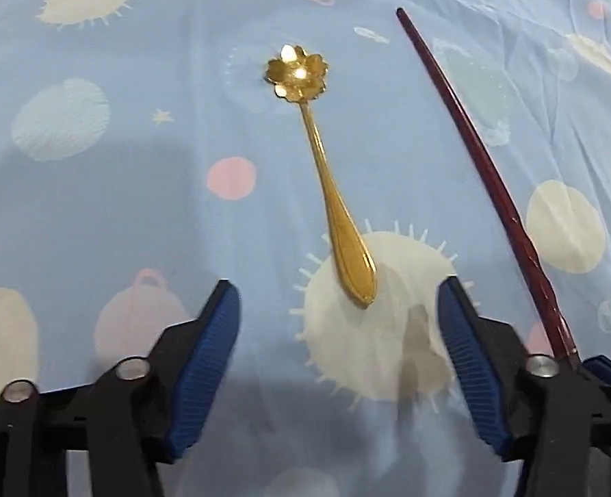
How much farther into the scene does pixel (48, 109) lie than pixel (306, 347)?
Depth difference is 26 mm.
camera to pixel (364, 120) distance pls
Estimated at 175 mm.
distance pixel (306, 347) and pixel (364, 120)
~100 mm
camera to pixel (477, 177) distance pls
About 168 mm.
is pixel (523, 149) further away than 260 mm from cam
Nope.
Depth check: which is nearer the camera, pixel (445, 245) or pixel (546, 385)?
pixel (546, 385)
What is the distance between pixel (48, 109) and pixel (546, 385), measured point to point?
Roughly 208 mm.
